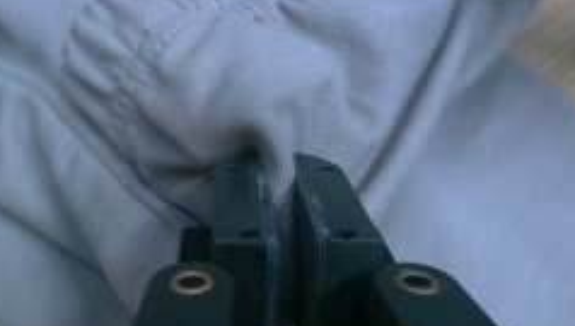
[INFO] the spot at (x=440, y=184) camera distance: 0.182 m.
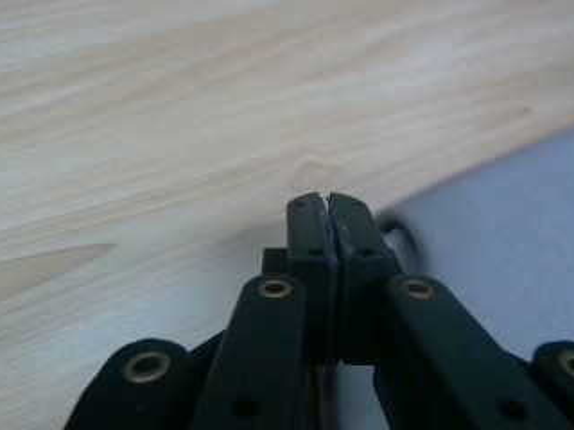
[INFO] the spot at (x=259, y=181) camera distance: 0.144 m.
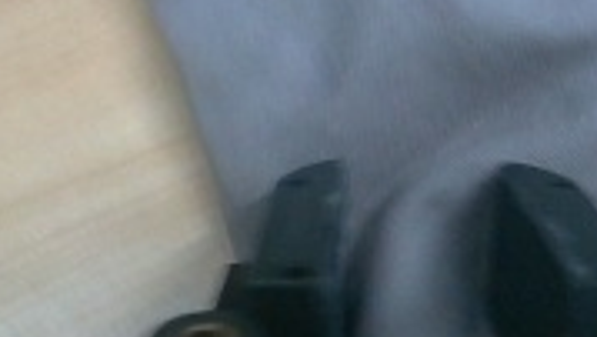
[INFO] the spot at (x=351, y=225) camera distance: 0.103 m.
